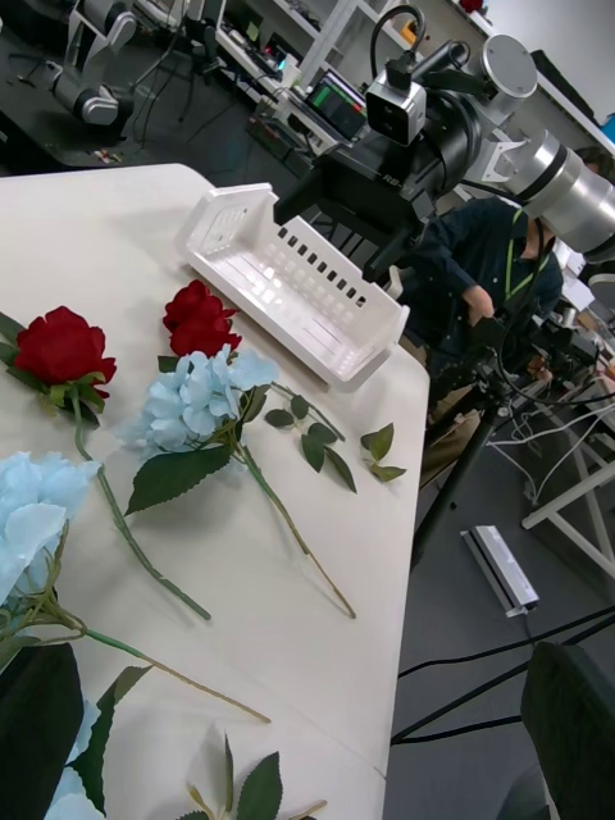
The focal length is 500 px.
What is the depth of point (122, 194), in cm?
83.7
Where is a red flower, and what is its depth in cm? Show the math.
Pixel: (60, 346)
Opposite edges: (48, 384), (85, 322)
Size in pixels = √((85 − 48)² + (384 − 322)²) = 72 px
Real size ≈ 6.5 cm
Distance = focal length × real size ÷ size in pixels = 500 × 6.5 ÷ 72 = 45.1 cm
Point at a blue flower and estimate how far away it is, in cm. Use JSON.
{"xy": [35, 508], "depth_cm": 24.2}
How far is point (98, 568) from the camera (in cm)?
39.3
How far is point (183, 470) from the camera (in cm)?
42.7
